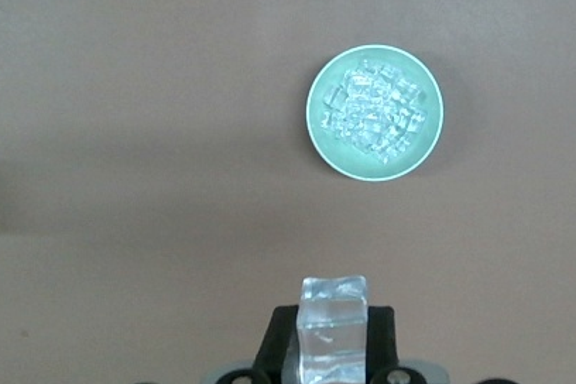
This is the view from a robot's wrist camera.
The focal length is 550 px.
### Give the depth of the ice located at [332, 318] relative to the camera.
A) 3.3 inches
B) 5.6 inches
B) 5.6 inches

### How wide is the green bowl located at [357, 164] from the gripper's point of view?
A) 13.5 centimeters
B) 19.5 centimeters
A) 13.5 centimeters

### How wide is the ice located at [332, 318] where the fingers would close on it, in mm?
18 millimeters

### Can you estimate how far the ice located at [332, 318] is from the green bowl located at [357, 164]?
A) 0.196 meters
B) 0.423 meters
B) 0.423 meters

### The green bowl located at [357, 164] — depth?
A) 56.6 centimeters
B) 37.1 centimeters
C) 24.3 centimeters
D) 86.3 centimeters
A) 56.6 centimeters

